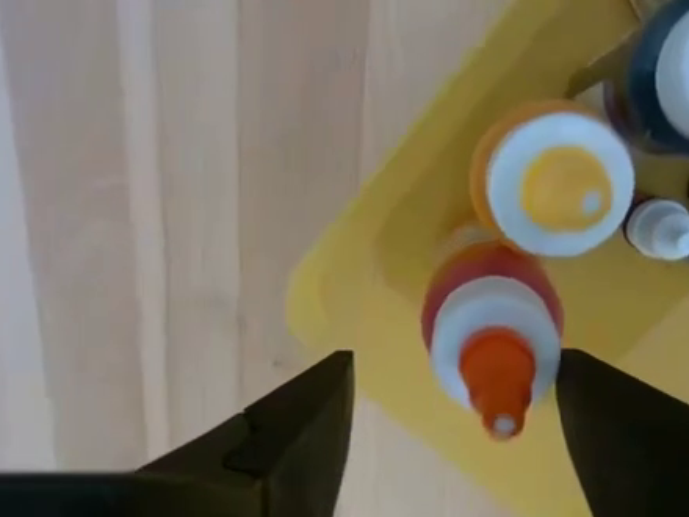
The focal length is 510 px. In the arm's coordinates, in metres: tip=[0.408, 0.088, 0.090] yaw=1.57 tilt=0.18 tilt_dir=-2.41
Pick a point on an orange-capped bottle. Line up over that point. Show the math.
Orange-capped bottle: pixel (492, 336)
Going straight down, the gripper lands at: (461, 372)
Offset right in the image ≈ 0.006 m
Offset up in the image ≈ 0.010 m
Image right, in the arm's axes = (cos(yaw), sin(yaw)) = (cos(1.57), sin(1.57)) = (0.001, 1.000)
Image up, in the arm's axes = (-sin(yaw), cos(yaw)) = (-1.000, 0.001)
Move = offset right × image right + offset up × image up = 0.006 × (0.001, 1.000) + 0.010 × (-1.000, 0.001) = (-0.010, 0.006) m
Goal = tip + move = (0.408, 0.088) + (-0.010, 0.006) = (0.398, 0.094) m
Distance to move = √((-0.010)² + 0.006²) = 0.012 m
Lined up before the move (within 0.02 m)? 0.012 < 0.02, so yes
